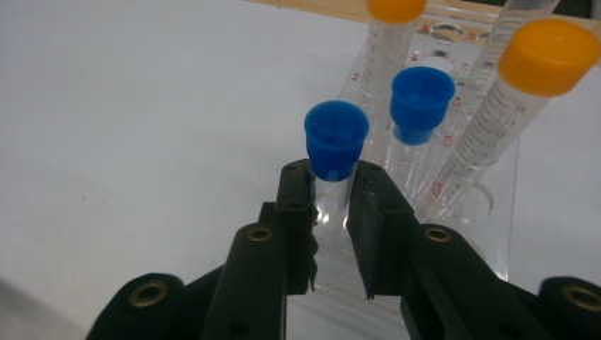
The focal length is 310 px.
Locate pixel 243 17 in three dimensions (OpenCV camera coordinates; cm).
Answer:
(-5.7, -15.2, 30.8)

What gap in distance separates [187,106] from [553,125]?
27.1 centimetres

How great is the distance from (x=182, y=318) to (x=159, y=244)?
0.148 m

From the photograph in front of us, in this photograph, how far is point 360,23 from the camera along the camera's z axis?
0.291 meters

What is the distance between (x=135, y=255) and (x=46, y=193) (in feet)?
0.297

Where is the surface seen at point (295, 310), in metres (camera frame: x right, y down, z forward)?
(-0.002, 0.075, 0.164)

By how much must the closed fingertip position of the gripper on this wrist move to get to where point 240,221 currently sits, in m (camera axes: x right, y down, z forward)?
(-0.046, 0.026, 0.080)

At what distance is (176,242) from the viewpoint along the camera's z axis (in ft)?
0.618

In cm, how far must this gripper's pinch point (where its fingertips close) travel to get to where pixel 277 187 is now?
9.4

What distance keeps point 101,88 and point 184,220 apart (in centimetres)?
16.1

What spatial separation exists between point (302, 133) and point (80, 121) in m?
0.183

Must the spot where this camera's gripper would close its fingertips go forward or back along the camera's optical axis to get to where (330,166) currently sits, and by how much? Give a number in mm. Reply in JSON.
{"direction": "back", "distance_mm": 39}

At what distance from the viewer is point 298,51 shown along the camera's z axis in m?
0.274

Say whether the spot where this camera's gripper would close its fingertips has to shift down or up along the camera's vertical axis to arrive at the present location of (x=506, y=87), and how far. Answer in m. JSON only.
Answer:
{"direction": "up", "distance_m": 0.031}

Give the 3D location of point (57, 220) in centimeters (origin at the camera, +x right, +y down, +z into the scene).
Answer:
(-16.1, 3.4, 20.3)

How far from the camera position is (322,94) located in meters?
0.244

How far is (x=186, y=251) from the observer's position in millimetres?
185

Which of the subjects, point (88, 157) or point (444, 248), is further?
point (88, 157)

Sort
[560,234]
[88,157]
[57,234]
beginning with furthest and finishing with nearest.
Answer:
[88,157]
[57,234]
[560,234]

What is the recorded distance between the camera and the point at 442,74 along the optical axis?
0.086m

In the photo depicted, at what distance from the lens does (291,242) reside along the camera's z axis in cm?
7.6

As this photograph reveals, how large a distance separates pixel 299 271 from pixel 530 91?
0.082m

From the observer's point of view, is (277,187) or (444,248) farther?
(277,187)

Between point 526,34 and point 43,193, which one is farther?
point 43,193

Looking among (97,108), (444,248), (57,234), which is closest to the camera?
(444,248)

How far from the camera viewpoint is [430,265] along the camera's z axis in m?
0.060

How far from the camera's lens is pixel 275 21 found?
300 mm
